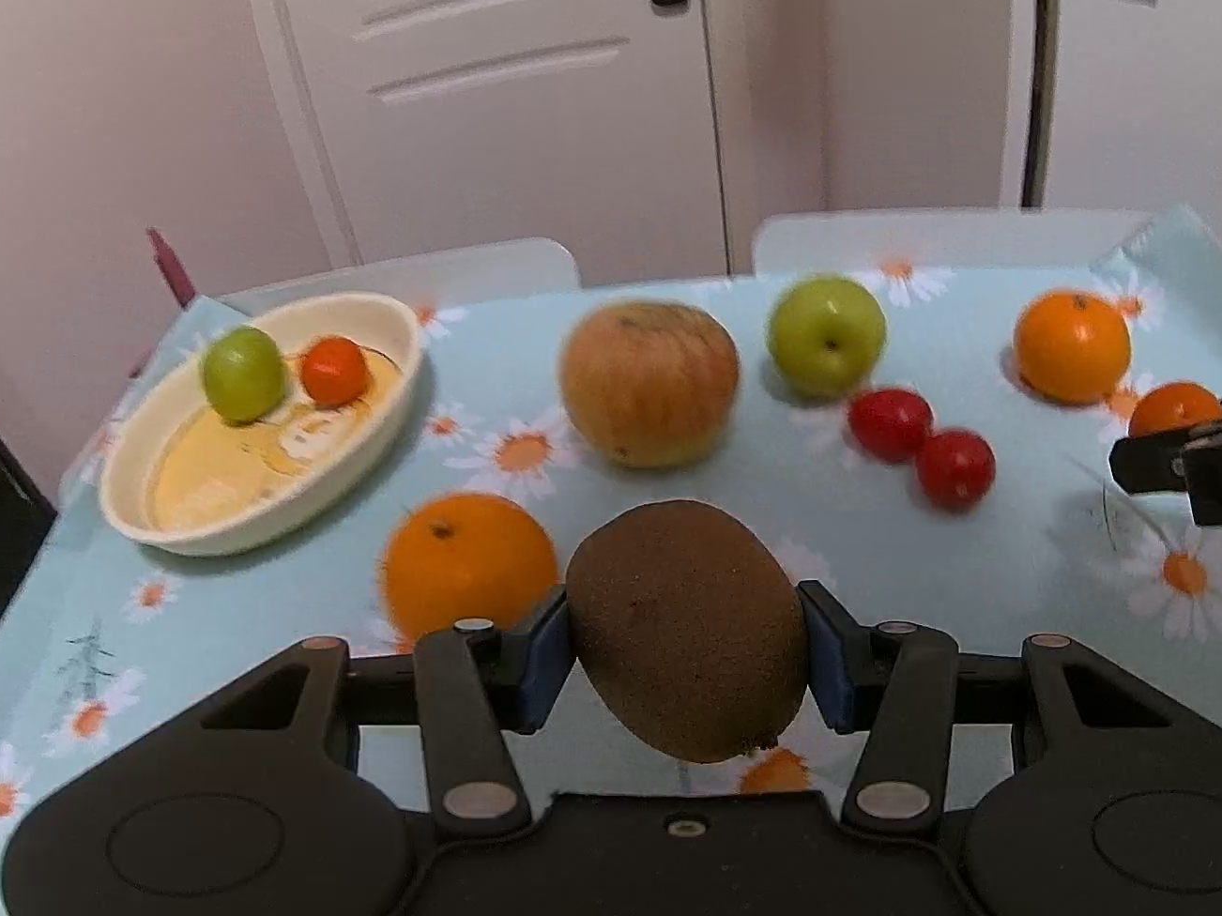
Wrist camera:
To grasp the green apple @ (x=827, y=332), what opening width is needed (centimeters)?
about 5.4 centimeters
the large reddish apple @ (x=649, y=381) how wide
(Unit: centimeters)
about 6.9 centimeters
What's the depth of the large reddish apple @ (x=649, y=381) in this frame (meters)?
about 0.252 meters
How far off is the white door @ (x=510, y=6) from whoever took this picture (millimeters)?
about 1009 millimeters
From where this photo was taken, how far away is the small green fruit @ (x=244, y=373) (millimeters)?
about 326 millimeters
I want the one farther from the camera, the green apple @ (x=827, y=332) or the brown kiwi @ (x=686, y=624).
the green apple
